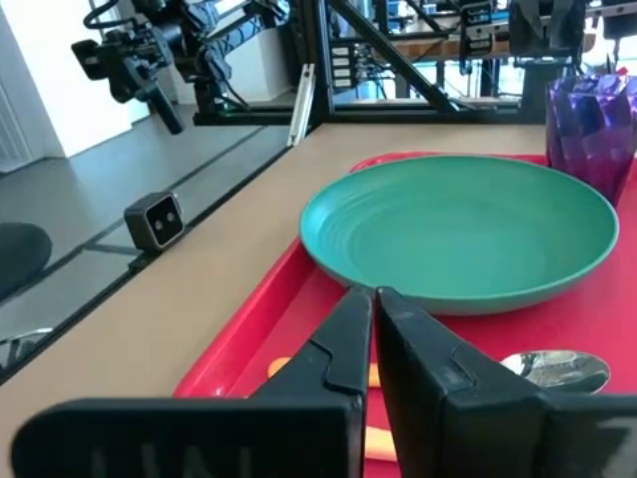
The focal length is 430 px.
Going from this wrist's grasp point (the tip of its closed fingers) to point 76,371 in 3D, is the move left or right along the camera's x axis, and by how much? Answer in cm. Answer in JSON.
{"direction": "left", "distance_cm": 19.5}

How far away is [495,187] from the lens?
0.44 meters

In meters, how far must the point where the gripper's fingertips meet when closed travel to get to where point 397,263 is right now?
0.27

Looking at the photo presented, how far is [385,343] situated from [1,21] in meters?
4.07

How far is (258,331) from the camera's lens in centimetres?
31.6

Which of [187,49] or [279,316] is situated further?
[187,49]

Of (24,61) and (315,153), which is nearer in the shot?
(315,153)

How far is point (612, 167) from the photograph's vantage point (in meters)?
0.39

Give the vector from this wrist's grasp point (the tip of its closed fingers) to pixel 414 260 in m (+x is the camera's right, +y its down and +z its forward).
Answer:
(0.069, 0.000, 0.266)

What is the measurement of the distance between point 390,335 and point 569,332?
0.858 ft

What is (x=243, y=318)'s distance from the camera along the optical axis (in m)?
0.31

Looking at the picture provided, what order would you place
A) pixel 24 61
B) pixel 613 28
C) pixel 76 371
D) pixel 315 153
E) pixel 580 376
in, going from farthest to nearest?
1. pixel 24 61
2. pixel 315 153
3. pixel 613 28
4. pixel 76 371
5. pixel 580 376

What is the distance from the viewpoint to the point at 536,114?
0.69m

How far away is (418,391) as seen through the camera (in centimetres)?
7.1

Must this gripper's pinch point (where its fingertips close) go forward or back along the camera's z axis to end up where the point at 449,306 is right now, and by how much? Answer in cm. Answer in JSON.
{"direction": "forward", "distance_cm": 16.2}

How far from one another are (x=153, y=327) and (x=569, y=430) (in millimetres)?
361

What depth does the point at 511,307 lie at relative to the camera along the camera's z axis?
10.65 inches

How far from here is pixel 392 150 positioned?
679 mm

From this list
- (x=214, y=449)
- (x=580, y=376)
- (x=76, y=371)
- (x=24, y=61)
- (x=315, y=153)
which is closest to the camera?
(x=214, y=449)

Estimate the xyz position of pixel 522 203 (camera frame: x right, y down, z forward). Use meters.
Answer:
(0.200, -0.034, 0.414)

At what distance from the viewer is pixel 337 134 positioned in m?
0.79

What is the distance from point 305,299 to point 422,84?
1.806ft

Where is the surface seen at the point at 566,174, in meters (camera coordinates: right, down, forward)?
(0.231, -0.060, 0.393)

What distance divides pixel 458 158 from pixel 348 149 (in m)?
0.28

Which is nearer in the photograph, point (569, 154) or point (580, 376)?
point (580, 376)

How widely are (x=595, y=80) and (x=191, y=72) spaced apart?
0.77 metres

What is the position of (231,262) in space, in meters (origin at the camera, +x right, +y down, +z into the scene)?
(-0.084, 0.023, 0.427)
